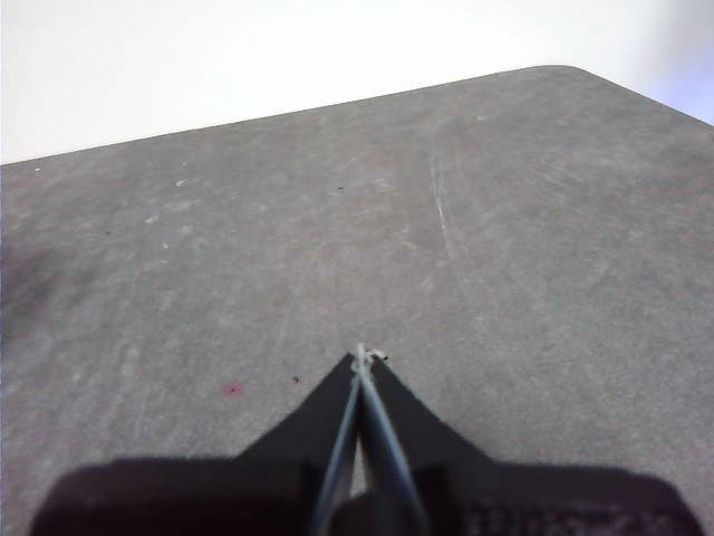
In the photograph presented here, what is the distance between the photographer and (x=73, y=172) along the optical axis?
626 millimetres

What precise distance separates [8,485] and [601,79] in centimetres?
73.8

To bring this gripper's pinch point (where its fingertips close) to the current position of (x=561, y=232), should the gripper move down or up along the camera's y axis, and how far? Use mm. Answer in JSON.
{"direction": "up", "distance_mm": 51}

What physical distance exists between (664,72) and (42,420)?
870 mm

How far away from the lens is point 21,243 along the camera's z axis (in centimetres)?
47.9

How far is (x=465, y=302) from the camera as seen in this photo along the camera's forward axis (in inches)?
12.84

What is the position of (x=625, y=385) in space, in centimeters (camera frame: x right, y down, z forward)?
(13.1, 6.1, 25.6)

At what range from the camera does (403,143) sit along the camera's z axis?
56.9cm

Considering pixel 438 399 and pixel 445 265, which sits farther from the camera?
pixel 445 265

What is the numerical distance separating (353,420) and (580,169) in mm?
417

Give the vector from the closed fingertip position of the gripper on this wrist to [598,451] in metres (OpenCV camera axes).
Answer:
(0.105, 0.058, 0.095)

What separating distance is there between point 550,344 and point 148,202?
418 millimetres

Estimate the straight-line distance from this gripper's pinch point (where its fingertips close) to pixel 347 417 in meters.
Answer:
0.034

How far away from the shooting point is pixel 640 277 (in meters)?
0.323

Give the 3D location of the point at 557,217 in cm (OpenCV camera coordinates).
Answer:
(15.0, -3.9, 39.6)

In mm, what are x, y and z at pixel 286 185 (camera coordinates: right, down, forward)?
(-82, -82, 513)

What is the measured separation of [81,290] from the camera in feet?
1.301

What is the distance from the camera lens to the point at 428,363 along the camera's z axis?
0.939 feet

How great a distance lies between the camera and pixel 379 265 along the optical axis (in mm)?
373

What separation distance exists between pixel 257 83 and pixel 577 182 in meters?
0.452

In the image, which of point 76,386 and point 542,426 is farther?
point 76,386

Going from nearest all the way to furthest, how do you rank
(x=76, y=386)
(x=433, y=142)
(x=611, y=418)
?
(x=611, y=418) → (x=76, y=386) → (x=433, y=142)

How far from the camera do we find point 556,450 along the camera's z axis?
231 mm

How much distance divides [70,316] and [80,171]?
330mm

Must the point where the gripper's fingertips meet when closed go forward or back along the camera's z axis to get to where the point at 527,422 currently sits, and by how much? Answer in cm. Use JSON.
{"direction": "forward", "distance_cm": 11.2}

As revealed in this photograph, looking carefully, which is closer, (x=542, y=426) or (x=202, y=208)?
(x=542, y=426)

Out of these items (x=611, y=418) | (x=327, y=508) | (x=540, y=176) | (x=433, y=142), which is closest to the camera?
(x=327, y=508)
